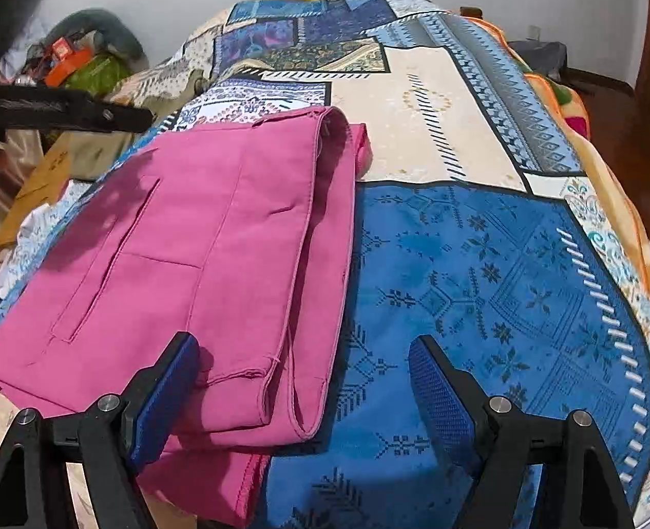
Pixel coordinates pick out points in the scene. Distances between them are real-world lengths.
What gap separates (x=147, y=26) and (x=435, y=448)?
199.6cm

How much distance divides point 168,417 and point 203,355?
0.038 m

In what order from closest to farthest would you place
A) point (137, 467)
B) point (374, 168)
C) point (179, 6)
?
1. point (137, 467)
2. point (374, 168)
3. point (179, 6)

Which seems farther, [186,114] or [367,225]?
[186,114]

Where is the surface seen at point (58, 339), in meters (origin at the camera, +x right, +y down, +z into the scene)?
(-0.127, 0.037, 0.110)

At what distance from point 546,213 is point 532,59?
1443 mm

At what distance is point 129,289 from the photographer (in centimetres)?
12.6

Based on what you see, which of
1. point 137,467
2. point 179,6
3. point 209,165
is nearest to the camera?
point 137,467

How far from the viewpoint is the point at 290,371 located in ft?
0.354

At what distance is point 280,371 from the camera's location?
0.352 ft

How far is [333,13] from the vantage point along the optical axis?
0.563 meters

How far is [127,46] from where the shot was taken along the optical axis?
1172 mm

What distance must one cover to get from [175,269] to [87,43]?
1852 mm

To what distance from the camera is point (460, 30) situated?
1.229ft

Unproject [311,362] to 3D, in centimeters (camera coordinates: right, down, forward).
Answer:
(-0.4, 3.6, 11.2)

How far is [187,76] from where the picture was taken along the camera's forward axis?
0.580 m

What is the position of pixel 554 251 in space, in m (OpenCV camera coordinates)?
(0.162, -0.009, 0.180)

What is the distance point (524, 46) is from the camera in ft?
3.350

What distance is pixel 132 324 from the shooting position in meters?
0.116

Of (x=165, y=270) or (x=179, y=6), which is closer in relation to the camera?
(x=165, y=270)

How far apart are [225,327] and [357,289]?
7.5 cm

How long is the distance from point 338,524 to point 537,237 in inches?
8.26

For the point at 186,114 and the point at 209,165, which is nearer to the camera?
the point at 209,165
